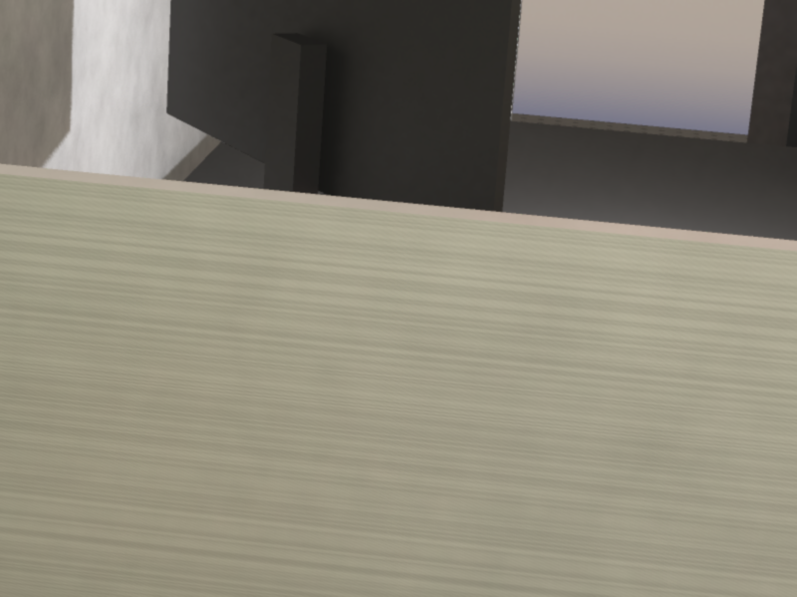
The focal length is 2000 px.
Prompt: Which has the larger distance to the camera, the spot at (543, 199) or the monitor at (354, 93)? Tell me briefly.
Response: The more distant is the spot at (543, 199).

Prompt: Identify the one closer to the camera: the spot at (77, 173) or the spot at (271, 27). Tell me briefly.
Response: The spot at (77, 173), by the look of it.

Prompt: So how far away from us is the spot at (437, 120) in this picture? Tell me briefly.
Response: Roughly 5.1 ft.

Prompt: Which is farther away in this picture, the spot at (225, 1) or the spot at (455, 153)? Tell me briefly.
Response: The spot at (225, 1) is further.

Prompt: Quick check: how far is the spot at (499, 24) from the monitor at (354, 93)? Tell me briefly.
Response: About 0.8 ft.

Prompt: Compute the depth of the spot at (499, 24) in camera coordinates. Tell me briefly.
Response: Somewhere near 4.8 ft.

